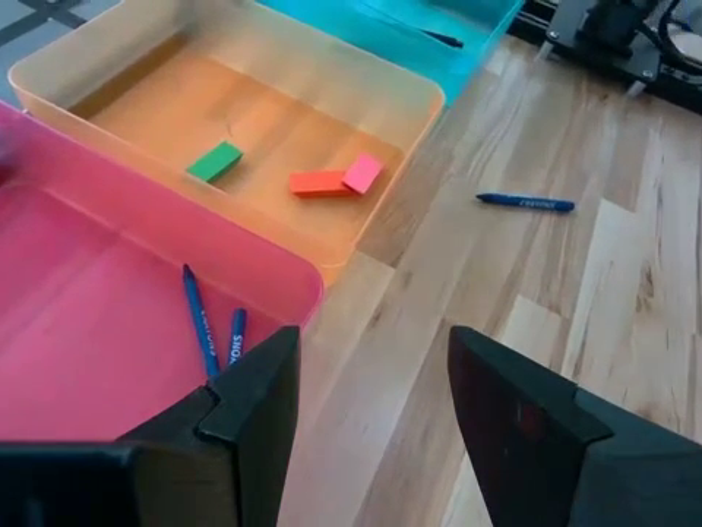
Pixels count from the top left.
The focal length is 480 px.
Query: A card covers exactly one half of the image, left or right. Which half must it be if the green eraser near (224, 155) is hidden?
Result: left
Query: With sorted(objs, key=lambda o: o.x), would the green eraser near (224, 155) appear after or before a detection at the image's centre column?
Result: before
